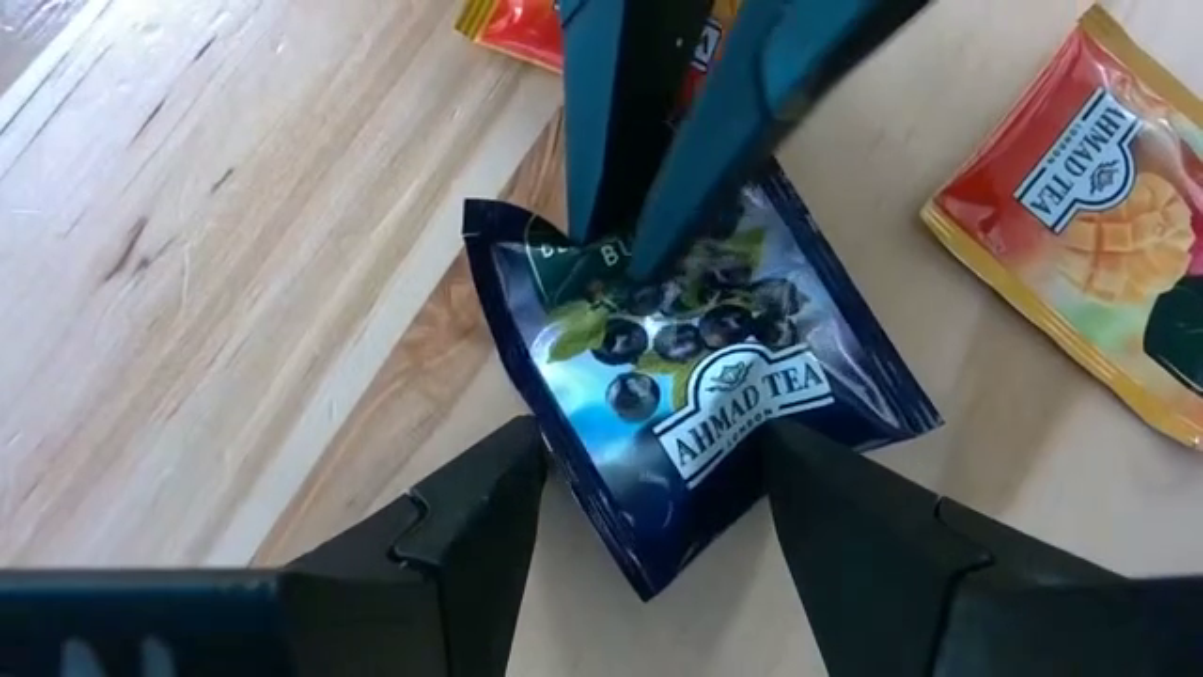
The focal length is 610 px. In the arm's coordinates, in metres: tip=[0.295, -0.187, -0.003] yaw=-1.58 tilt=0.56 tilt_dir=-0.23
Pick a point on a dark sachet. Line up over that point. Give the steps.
Dark sachet: pixel (653, 367)
Spot straight below the gripper: (661, 449)
Error right in the picture ≈ -0.002 m
Error up in the picture ≈ 0.014 m
Picture right, in the arm's axes = (cos(yaw), sin(yaw)) = (cos(-1.58), sin(-1.58)) = (-0.009, -1.000)
Picture up, in the arm's axes = (-sin(yaw), cos(yaw)) = (1.000, -0.009)
Move = error right × picture right + error up × picture up = -0.002 × (-0.009, -1.000) + 0.014 × (1.000, -0.009) = (0.014, 0.002) m
Goal = tip + move = (0.295, -0.187) + (0.014, 0.002) = (0.309, -0.185) m
Distance to move = √(0.014² + 0.002²) = 0.014 m
Lined up to begin with (within 0.02 m)? 0.014 < 0.02, so yes
